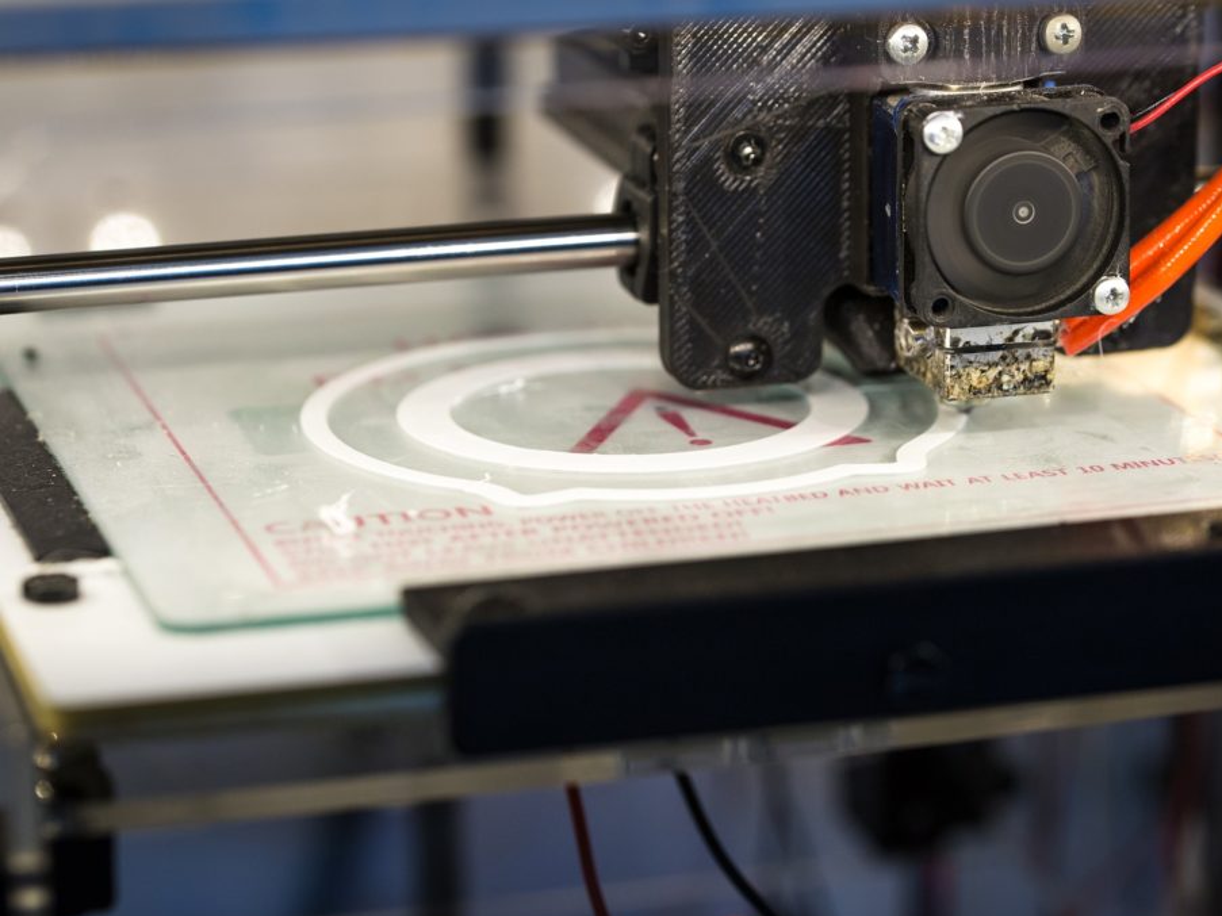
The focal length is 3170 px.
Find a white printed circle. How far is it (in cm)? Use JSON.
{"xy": [593, 352], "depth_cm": 47.2}
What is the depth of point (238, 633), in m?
0.378
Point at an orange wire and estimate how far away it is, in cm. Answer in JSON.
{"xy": [1218, 203], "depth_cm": 42.6}
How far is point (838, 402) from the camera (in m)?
0.447
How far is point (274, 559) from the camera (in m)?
0.391
